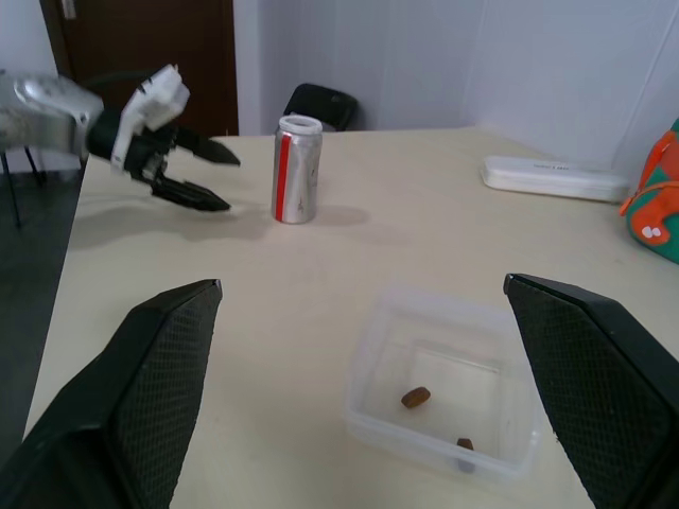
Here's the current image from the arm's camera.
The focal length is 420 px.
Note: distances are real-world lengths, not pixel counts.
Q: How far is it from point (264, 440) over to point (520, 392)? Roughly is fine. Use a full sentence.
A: The estimated distance from point (520, 392) to point (264, 440) is 172 mm.
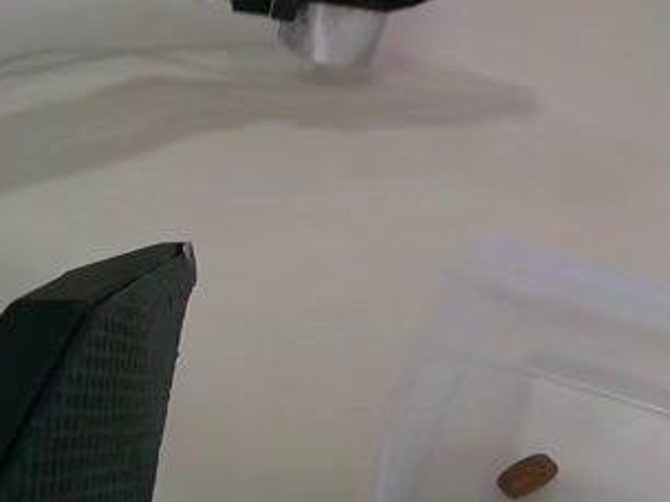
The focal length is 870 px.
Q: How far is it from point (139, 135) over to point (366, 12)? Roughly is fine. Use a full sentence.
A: The estimated distance from point (366, 12) to point (139, 135) is 122 mm.
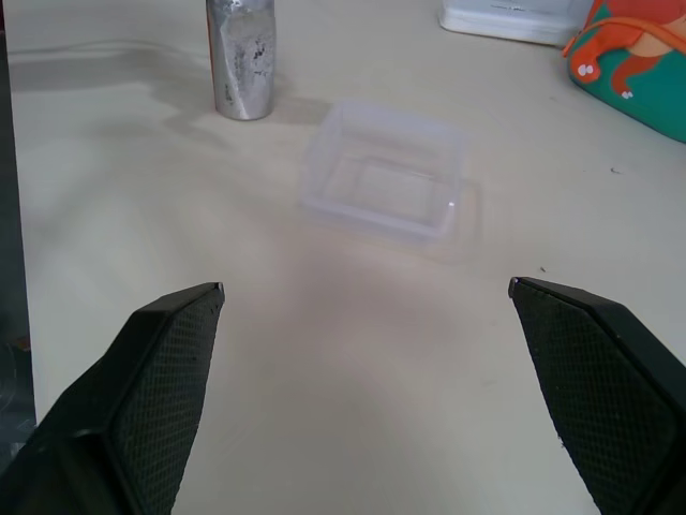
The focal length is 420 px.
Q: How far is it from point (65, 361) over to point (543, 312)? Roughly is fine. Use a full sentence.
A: The estimated distance from point (543, 312) to point (65, 361) is 211 mm.
